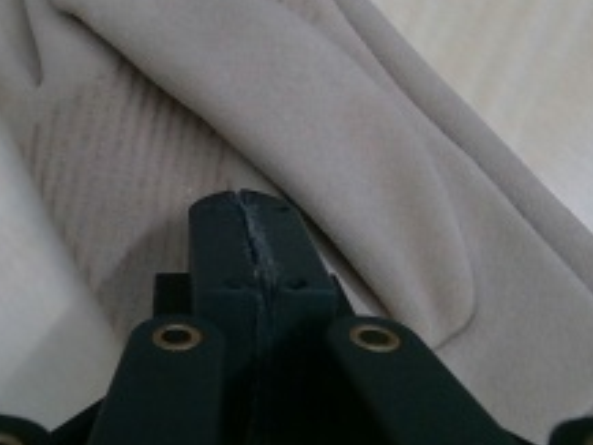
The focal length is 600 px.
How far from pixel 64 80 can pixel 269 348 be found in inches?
2.51

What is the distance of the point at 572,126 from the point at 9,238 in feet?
0.417

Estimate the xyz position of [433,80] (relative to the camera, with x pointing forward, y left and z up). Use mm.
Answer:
(142, -30, 33)

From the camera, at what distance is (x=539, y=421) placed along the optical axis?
10.2cm

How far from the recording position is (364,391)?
6.6 cm

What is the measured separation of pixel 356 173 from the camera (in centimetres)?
10.7

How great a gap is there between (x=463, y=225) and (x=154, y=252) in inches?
2.14

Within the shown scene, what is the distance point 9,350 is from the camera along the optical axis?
0.335 feet

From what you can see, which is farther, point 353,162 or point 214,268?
point 353,162

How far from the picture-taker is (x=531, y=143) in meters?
0.144

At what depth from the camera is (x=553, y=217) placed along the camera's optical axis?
0.119m

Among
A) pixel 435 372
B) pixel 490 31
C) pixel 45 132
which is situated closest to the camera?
pixel 435 372

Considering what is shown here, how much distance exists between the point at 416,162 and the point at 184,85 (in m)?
0.043

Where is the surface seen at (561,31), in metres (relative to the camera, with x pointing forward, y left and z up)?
(0.158, -0.064, 0.047)

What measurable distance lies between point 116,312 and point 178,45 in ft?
0.164

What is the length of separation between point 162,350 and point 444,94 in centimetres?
9.9

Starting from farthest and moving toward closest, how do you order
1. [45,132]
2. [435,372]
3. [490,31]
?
[490,31]
[45,132]
[435,372]

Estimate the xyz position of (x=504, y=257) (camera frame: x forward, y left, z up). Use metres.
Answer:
(0.109, -0.035, -0.006)

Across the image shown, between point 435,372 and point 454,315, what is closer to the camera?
point 435,372

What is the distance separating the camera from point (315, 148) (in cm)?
10.6

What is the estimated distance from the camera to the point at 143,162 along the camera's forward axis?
4.06 inches

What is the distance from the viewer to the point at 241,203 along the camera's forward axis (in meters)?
0.098

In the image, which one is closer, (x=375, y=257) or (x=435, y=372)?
(x=435, y=372)
